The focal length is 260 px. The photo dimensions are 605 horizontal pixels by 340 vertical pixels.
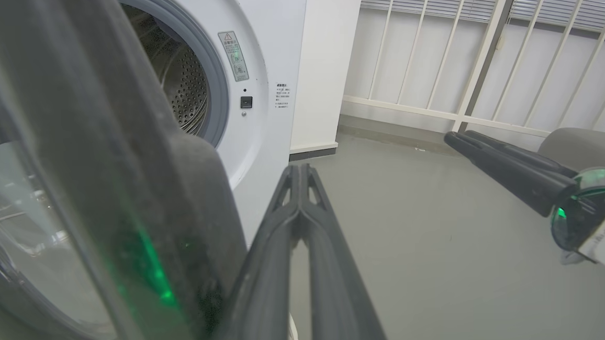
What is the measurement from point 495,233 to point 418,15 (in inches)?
50.87

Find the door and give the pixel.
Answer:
(102, 184)

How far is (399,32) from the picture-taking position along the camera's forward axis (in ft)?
5.153

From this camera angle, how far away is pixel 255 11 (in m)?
0.392

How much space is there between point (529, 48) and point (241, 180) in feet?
6.106

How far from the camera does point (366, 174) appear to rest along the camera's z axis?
1.279 metres

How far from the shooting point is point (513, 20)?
1365 millimetres

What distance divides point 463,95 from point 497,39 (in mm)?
365

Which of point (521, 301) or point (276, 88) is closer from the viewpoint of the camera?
point (276, 88)

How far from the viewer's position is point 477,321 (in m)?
0.673

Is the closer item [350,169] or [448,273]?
[448,273]

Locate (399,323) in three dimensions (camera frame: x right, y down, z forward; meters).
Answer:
(0.241, 0.380, 0.649)

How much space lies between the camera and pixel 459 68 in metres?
1.573

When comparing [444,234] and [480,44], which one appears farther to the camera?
[480,44]

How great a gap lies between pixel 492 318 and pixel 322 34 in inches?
45.88

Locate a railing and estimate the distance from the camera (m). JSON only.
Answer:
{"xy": [485, 54], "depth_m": 1.469}

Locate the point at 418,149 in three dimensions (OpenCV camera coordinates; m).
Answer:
(0.752, -0.135, 1.652)

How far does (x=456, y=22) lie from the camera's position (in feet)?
4.697

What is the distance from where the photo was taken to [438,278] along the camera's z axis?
0.784m
